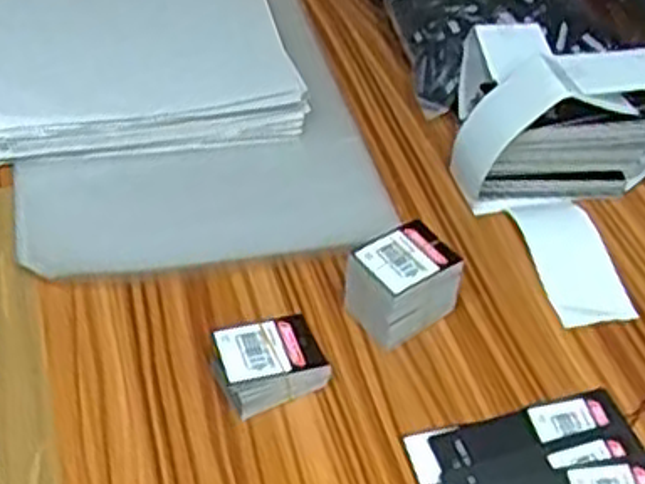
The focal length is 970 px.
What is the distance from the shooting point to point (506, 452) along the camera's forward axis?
0.498 m

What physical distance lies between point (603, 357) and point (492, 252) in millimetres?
97

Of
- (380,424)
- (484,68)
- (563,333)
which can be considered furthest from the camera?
(484,68)

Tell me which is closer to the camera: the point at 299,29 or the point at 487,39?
the point at 487,39

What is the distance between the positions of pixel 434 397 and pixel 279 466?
0.095 meters

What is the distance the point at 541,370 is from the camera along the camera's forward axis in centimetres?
54.5

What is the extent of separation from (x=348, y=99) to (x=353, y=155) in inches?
2.00

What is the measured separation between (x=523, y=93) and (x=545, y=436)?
21.1 centimetres

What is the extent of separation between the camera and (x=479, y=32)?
65.4cm

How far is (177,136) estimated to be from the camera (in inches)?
25.34

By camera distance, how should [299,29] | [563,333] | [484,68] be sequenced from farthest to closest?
[299,29] > [484,68] > [563,333]

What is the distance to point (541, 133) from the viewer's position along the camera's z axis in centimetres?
60.8

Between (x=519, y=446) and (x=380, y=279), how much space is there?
4.37 inches

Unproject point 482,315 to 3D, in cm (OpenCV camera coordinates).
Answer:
(9.4, 4.3, 57.2)

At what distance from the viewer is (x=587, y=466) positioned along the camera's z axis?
19.40 inches

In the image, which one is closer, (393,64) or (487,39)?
(487,39)

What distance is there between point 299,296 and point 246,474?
0.120m

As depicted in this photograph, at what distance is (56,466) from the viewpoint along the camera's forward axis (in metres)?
0.466

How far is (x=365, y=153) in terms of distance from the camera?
66.6 centimetres

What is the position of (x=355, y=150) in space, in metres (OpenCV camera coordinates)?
(0.023, -0.063, 0.665)

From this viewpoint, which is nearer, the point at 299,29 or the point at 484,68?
the point at 484,68

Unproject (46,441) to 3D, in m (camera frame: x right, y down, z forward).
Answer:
(-0.136, 0.098, 0.475)

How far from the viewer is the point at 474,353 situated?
0.549m
